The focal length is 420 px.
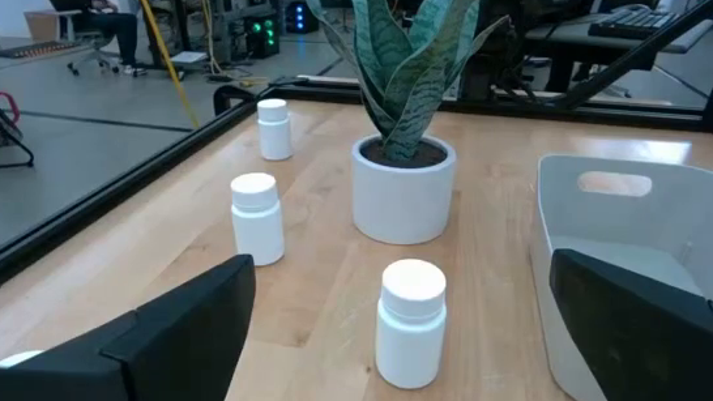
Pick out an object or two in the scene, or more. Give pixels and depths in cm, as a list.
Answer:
- basket (652, 265): 35.8 cm

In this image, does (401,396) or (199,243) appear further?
(199,243)

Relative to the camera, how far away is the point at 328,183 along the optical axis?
493 millimetres

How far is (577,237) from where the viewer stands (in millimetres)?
388

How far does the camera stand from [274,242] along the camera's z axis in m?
0.36

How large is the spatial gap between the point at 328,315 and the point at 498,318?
12.4 centimetres

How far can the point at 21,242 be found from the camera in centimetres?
36.1

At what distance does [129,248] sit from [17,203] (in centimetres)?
217.7

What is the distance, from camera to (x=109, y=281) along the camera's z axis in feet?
1.13

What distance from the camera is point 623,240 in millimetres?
382

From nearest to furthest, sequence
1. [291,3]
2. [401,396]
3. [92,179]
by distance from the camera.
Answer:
[401,396], [92,179], [291,3]

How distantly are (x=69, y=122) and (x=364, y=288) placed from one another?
3405 millimetres

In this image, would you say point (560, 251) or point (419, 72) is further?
point (419, 72)

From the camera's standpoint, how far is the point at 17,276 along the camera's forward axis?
34.9 cm

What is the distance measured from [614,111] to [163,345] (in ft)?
2.56

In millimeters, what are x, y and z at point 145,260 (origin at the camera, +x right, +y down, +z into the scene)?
(-182, 52, 367)

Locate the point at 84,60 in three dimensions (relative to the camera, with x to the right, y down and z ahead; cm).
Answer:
(-287.8, -147.8, 442.7)

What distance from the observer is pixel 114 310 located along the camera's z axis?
317 millimetres
